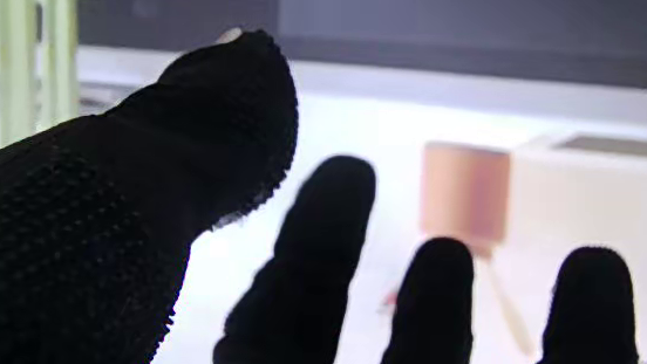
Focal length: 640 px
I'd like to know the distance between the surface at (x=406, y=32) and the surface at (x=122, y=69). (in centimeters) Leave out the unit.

26.2

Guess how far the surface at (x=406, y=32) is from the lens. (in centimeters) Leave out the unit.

49.8

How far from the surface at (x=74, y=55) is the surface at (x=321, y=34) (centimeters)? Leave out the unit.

23.7

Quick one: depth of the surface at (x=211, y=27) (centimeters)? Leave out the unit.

55.3

